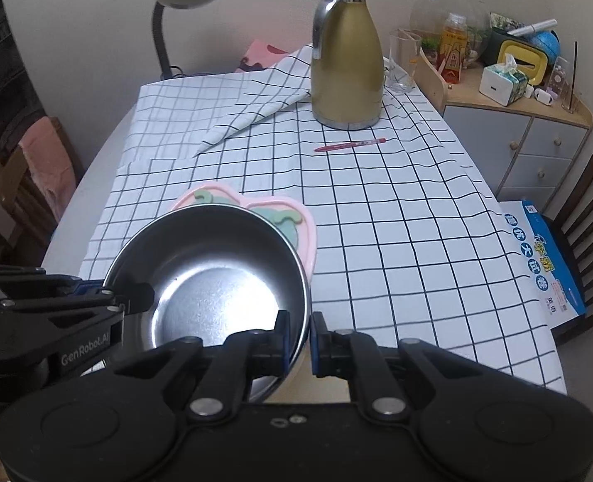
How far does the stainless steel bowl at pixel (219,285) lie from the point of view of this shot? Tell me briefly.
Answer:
Estimated at 17.7 cm.
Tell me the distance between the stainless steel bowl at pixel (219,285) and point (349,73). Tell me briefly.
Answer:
About 44.4 cm apart.
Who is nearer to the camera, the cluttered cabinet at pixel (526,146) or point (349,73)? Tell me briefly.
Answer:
Point (349,73) is closest.
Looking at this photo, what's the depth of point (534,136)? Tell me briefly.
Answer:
Maybe 62.9 cm.
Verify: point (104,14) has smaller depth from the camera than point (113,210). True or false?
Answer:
false
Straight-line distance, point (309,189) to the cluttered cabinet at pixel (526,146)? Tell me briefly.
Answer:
About 67.9 cm.
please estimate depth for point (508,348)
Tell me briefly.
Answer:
29.1 cm, roughly.
